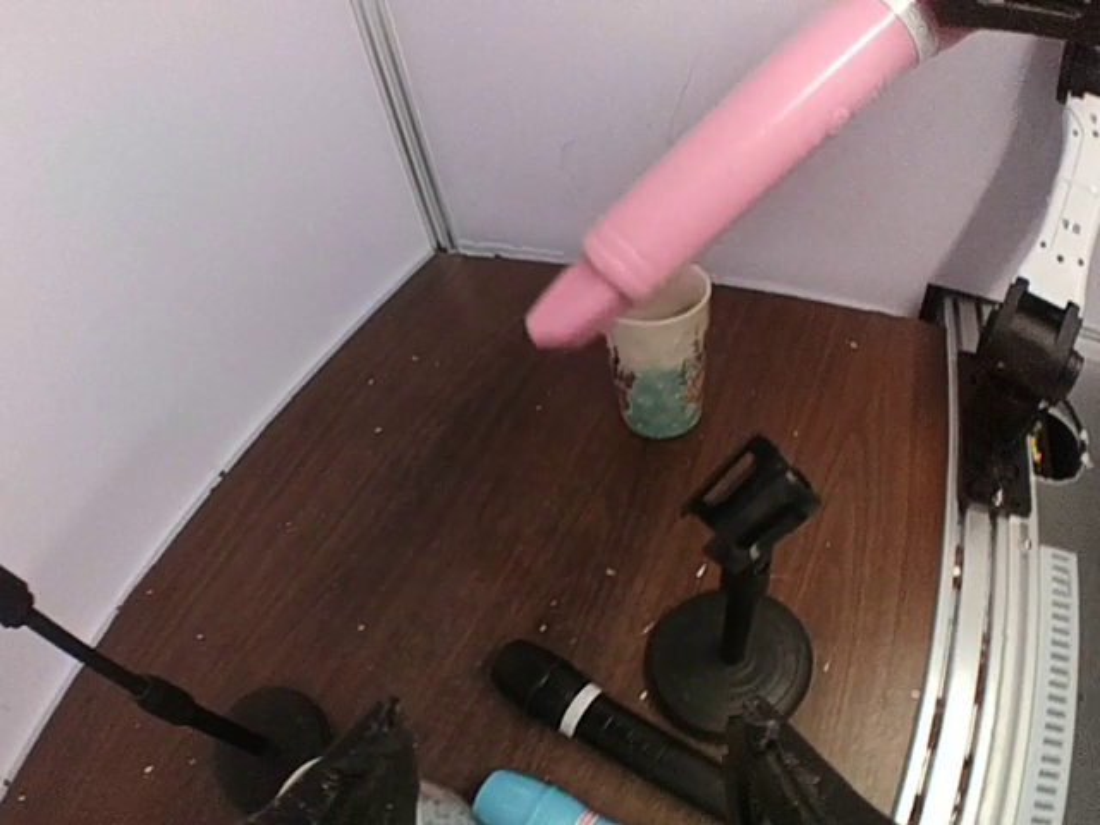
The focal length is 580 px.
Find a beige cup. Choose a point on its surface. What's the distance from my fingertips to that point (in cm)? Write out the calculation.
Where the fingertips would meet: at (571, 729), depth ≈ 9.3 cm
Beige cup: at (662, 353), depth ≈ 42.8 cm
Forward = object depth − fingertip depth = 42.8 − 9.3 = 33.5 cm
Right of the fingertips ≈ 7.2 cm
Down from the fingertips ≈ -11.1 cm
Straight-line distance = √(forward² + right² + down²) = √(33.5² + 7.2² + (-11.1)²) = 36.0 cm
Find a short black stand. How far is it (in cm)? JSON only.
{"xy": [739, 593], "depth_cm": 27.0}
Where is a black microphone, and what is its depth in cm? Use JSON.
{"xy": [602, 724], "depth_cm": 32.1}
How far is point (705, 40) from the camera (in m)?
0.51
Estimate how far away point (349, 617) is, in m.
0.44
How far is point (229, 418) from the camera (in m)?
0.61
